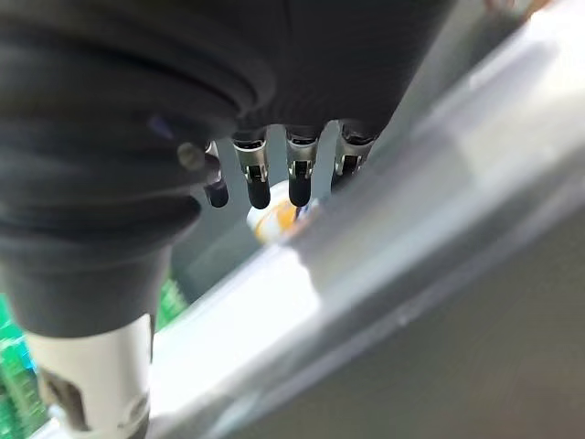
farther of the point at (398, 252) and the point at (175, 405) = The point at (175, 405).
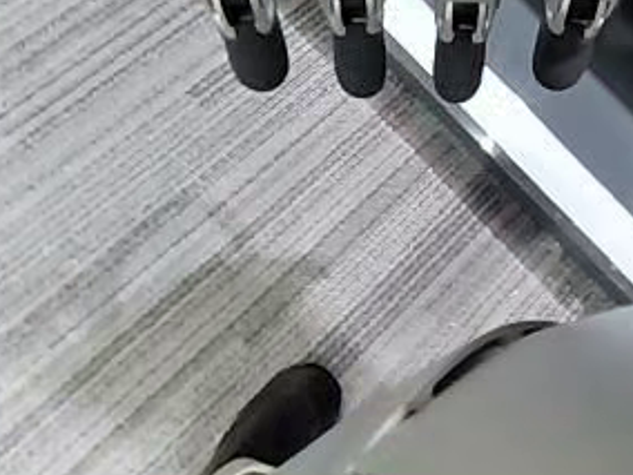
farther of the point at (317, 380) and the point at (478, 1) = The point at (317, 380).
